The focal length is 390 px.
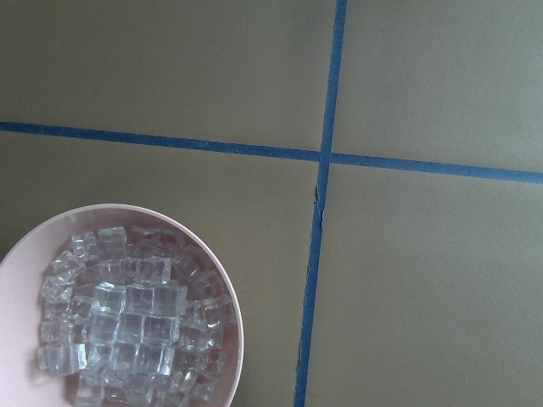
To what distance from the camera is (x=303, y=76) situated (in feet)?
1.287

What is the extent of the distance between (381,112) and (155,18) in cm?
25.0

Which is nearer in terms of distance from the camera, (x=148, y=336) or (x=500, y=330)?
(x=148, y=336)

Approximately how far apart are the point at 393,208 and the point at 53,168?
0.344 metres

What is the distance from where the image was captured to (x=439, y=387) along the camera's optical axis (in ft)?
1.198

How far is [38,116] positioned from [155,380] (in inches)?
11.36

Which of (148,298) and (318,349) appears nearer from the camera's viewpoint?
(148,298)

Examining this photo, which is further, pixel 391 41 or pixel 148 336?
pixel 391 41

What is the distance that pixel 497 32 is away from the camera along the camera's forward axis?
38.5cm

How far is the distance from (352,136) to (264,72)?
0.359 feet

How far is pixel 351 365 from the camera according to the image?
14.60 inches

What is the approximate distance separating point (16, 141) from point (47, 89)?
6.3 centimetres

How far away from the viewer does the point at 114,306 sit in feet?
1.086

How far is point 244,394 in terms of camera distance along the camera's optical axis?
37.4 centimetres

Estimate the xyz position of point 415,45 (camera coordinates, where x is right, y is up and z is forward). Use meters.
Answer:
(0.141, 0.156, 0.388)

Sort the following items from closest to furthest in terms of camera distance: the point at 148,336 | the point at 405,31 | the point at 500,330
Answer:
the point at 148,336 < the point at 500,330 < the point at 405,31

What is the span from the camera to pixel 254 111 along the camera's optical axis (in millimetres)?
393

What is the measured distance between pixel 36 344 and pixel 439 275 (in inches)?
14.52

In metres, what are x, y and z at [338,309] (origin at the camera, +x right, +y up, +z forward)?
(0.063, -0.103, 0.375)

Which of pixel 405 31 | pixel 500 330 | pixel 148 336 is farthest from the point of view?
pixel 405 31

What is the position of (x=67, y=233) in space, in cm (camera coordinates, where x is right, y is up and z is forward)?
(-17.0, -2.6, 32.5)

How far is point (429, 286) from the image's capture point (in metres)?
0.372

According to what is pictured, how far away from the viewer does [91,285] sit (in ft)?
1.114
